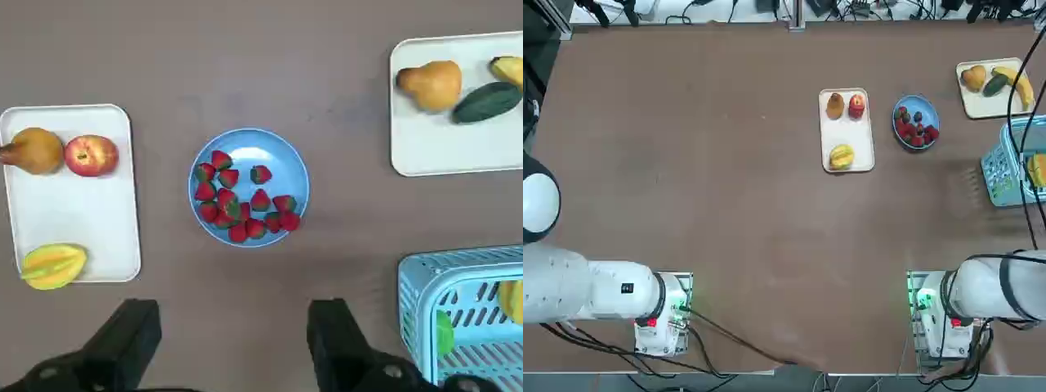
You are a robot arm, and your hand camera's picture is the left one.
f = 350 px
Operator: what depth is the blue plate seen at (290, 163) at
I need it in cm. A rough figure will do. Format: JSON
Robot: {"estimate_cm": 58}
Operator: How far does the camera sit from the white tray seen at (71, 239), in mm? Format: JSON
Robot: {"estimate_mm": 610}
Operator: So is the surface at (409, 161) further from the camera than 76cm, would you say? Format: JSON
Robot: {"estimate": false}
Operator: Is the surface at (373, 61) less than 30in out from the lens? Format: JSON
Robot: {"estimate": true}
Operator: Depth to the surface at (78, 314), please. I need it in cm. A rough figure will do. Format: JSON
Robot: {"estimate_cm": 63}
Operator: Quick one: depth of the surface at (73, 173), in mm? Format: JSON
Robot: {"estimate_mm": 594}
